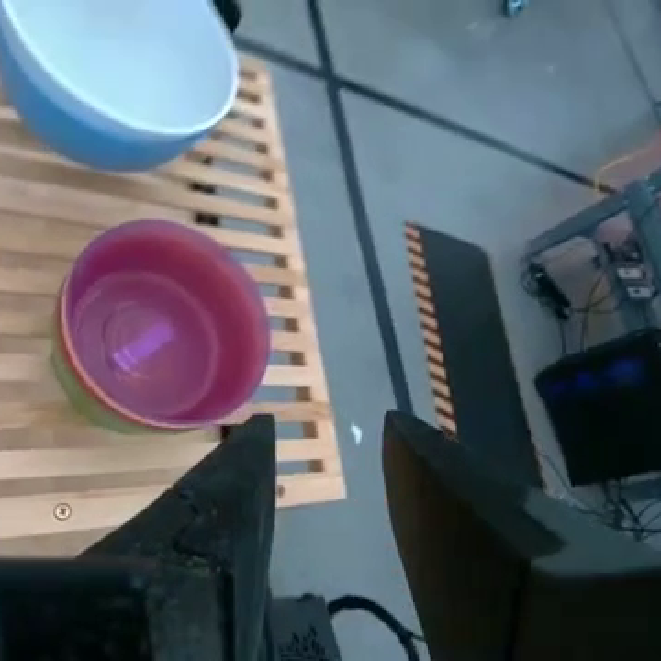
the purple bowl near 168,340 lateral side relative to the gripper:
left
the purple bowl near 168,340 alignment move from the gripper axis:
left: 71 millimetres / down: 74 millimetres
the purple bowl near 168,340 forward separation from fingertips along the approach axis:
238 millimetres
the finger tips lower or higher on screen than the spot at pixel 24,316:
lower
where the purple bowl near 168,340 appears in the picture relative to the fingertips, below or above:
above
